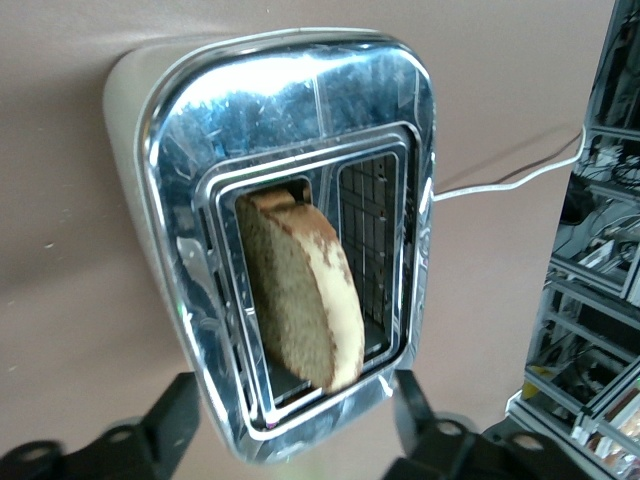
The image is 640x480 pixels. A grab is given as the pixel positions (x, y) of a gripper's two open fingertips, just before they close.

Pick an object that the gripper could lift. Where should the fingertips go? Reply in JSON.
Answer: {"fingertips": [[259, 336], [358, 280]]}

